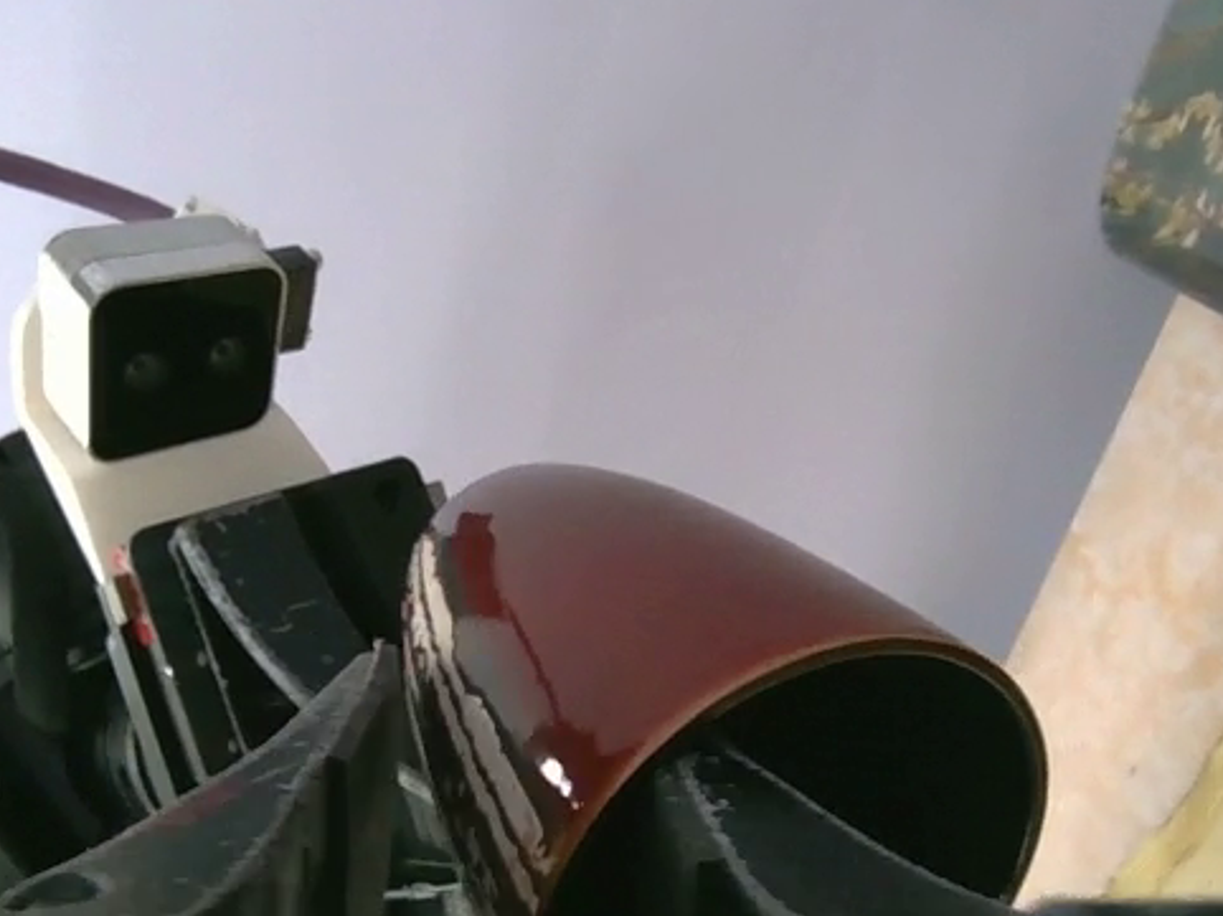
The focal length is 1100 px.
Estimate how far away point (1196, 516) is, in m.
0.39
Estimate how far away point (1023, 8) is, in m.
0.44
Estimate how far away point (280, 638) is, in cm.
19.9
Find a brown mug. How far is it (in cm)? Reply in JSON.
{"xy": [625, 625], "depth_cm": 11.3}
